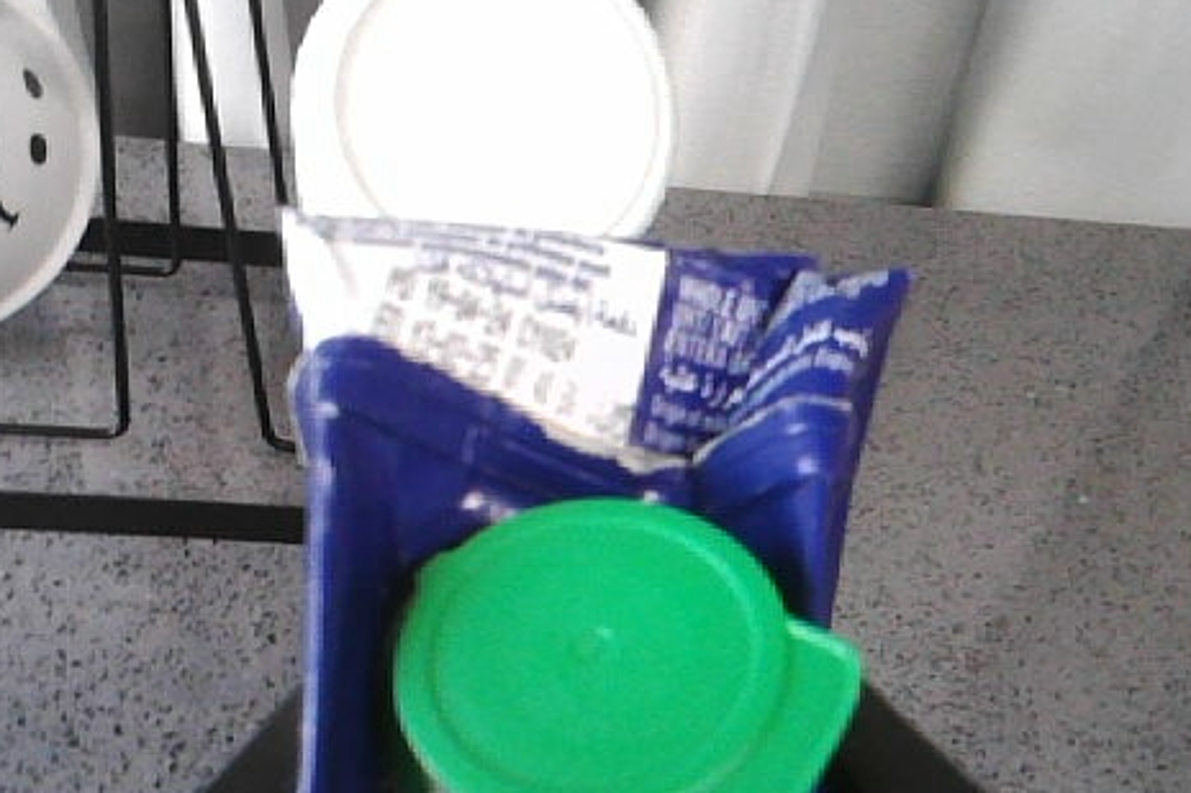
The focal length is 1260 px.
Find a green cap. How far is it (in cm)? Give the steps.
Pixel: (612, 689)
Edge pixels: (396, 686), (858, 686)
Size in pixels = 858 - 396 = 462 px
Real size ~ 3.2 cm
Depth = focal length * real size / size in pixels = 1260 * 3.2 / 462 = 8.7 cm
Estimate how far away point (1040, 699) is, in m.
0.345
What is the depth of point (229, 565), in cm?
33.9
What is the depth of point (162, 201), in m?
0.442
